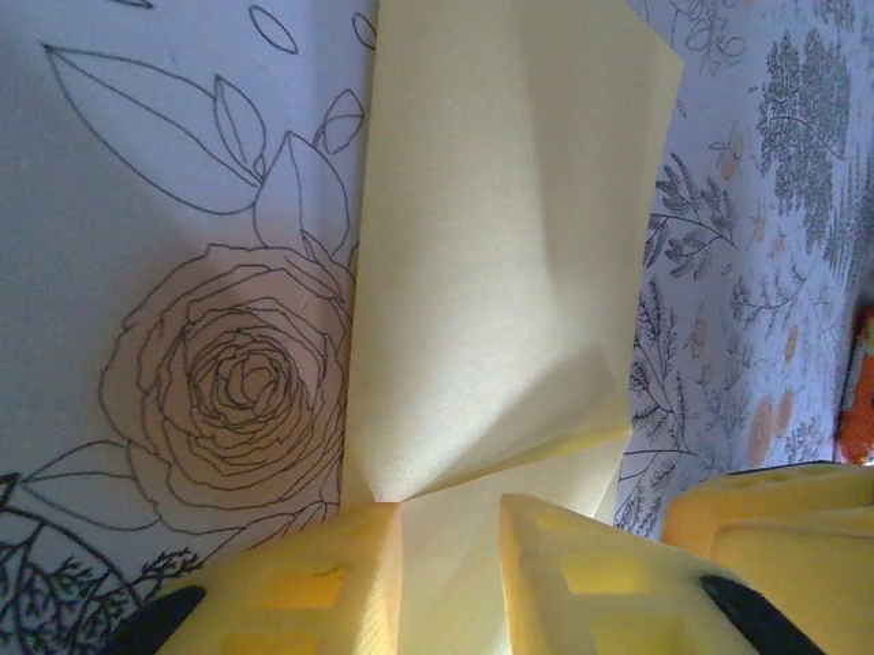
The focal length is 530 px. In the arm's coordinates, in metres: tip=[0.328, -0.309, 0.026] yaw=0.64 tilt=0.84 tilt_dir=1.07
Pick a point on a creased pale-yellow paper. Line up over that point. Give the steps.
Creased pale-yellow paper: pixel (520, 112)
Going straight down, the gripper lands at: (417, 506)
Error right in the image ≈ 0.027 m
Error up in the image ≈ 0.075 m
Image right, in the arm's axes = (cos(yaw), sin(yaw)) = (cos(0.64), sin(0.64)) = (0.802, 0.597)
Image up, in the arm's axes = (-sin(yaw), cos(yaw)) = (-0.597, 0.802)
Move = error right × image right + error up × image up = 0.027 × (0.802, 0.597) + 0.075 × (-0.597, 0.802) = (-0.023, 0.076) m
Target = tip + move = (0.328, -0.309) + (-0.023, 0.076) = (0.305, -0.233) m
Distance to move = √((-0.023)² + 0.076²) = 0.079 m
Lined up before the move (within 0.02 m)? 0.079 ≥ 0.02, so no
